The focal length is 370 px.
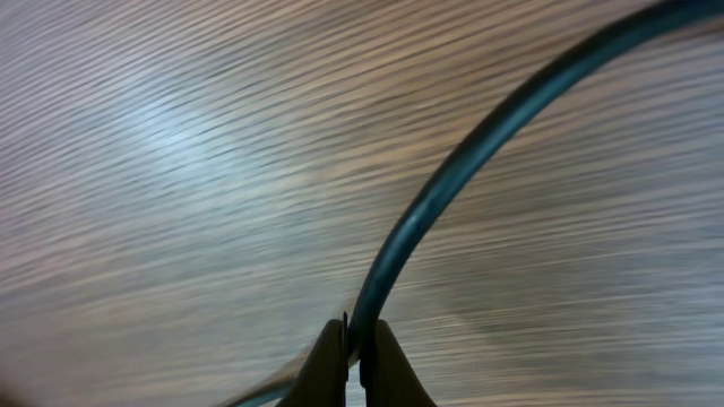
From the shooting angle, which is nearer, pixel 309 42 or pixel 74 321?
pixel 309 42

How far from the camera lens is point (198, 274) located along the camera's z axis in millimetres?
148

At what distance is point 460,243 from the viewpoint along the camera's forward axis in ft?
0.399

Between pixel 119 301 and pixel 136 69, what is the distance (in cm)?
10.0

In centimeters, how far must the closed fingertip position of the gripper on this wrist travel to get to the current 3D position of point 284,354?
6.6

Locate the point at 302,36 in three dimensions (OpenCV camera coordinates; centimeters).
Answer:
(-1.8, -5.4, 11.9)

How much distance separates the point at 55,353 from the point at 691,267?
0.262 meters

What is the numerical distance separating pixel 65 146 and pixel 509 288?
182 millimetres

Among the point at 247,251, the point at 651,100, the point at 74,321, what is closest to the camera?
the point at 651,100

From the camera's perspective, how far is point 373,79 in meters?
0.117

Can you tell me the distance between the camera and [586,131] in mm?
106

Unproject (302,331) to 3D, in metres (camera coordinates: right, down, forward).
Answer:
(-0.022, 0.050, 0.143)

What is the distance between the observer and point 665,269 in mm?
109

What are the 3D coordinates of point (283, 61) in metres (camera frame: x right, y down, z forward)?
(-0.025, -0.047, 0.122)

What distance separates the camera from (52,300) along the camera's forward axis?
0.560ft

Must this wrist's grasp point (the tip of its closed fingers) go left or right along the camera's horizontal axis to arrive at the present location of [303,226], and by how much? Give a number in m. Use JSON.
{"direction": "left", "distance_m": 0.020}

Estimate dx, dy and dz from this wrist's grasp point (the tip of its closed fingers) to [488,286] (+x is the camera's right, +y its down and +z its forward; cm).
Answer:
(4.4, -0.7, 2.8)

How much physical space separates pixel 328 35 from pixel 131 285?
13.2cm

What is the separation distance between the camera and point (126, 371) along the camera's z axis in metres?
0.169

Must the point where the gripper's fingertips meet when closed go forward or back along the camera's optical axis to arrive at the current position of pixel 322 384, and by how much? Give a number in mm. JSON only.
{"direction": "back", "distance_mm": 34}

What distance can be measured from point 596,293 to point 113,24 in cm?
19.2

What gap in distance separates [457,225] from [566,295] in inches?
1.62

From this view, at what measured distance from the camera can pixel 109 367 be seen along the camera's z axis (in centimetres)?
17.2

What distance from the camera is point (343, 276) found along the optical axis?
5.26 inches

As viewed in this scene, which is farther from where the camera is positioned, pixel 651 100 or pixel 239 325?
pixel 239 325

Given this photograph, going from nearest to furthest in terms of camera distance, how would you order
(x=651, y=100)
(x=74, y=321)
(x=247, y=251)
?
(x=651, y=100), (x=247, y=251), (x=74, y=321)
